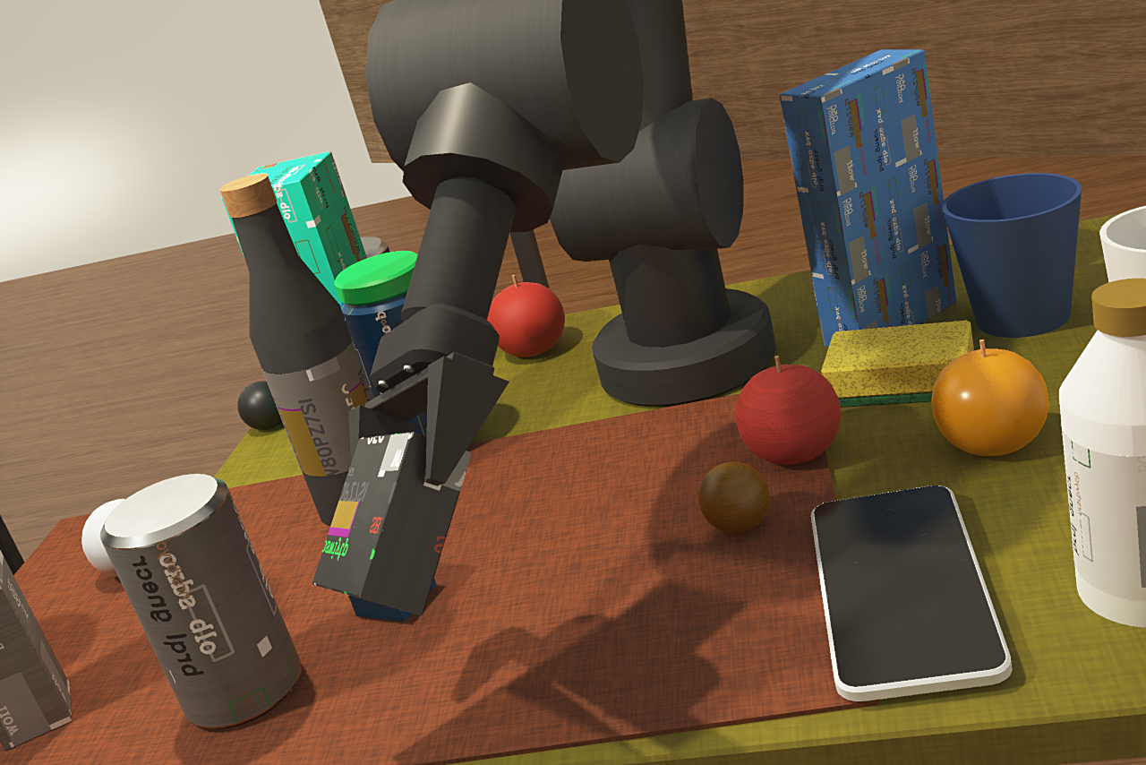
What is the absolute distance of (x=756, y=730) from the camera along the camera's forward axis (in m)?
0.56

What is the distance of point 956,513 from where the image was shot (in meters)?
0.65

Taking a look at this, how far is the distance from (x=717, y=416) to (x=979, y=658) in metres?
0.31

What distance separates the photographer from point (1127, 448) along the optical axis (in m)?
0.52

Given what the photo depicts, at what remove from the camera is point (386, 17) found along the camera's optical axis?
62.6 centimetres

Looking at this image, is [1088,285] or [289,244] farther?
[1088,285]

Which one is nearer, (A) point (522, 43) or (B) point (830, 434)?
(A) point (522, 43)

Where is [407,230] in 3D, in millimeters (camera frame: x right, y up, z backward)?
(-658, 605, -4925)

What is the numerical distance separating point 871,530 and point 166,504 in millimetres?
365

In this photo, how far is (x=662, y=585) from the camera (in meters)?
0.67

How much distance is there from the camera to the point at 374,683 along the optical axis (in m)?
0.65

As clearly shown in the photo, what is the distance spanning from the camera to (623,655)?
2.045ft

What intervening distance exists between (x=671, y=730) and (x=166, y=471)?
3.02m

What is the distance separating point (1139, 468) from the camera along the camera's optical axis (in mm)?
518

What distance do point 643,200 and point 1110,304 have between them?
358 mm

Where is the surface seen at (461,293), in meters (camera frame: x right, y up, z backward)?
(-0.052, 0.042, -0.579)
